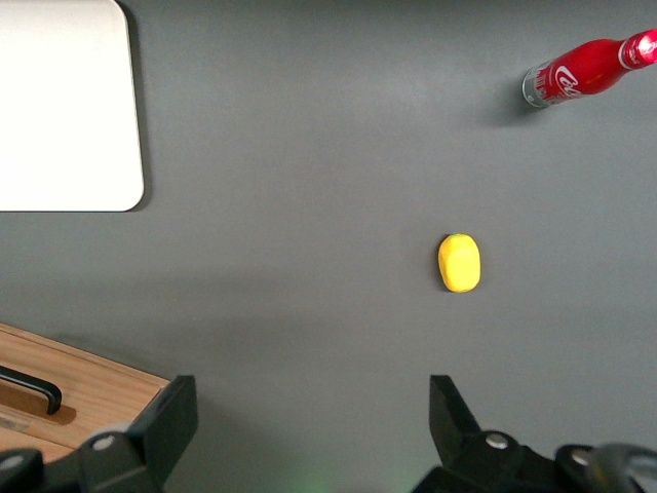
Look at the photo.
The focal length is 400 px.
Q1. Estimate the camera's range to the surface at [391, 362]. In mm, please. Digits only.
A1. 584

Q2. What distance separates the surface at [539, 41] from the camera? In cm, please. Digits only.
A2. 49.1

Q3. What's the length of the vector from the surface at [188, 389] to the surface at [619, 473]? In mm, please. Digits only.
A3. 123

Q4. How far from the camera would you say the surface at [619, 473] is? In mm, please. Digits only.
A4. 83

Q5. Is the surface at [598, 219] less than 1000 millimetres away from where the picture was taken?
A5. Yes

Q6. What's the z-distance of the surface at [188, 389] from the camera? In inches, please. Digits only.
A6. 5.4

